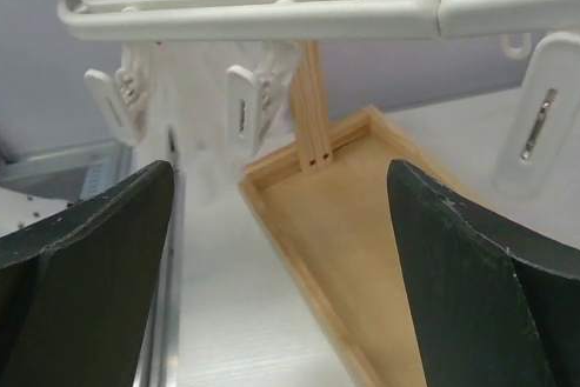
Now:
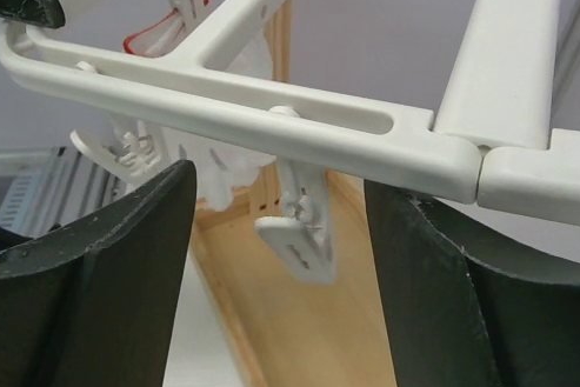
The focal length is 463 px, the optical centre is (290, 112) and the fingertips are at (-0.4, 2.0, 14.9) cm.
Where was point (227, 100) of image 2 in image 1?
[240, 4]
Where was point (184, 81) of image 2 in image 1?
[206, 1]
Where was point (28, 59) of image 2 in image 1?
[84, 14]
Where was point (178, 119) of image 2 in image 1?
[204, 29]
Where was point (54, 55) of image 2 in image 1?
[104, 8]
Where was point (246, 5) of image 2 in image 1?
out of view
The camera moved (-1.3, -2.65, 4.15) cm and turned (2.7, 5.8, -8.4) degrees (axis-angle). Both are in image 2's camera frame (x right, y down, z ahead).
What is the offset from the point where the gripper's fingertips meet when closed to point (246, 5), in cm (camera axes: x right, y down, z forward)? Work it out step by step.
Match in image 1: out of view, so can't triangulate
Depth by eye ≈ 16.2 cm
Right of the camera = (x − centre x) × depth / focal length = (246 − 290) × 16.2 / 463 = -1.5 cm
Down from the camera = (y − centre y) × depth / focal length = (5 − 112) × 16.2 / 463 = -3.7 cm
Offset = (right, down, depth) − fingertips = (-1.5, -3.7, 16.2) − (-0.4, 2.0, 14.9) = (-1.1, -5.7, 1.3) cm
If I closed now, would that point be between the fingertips? no
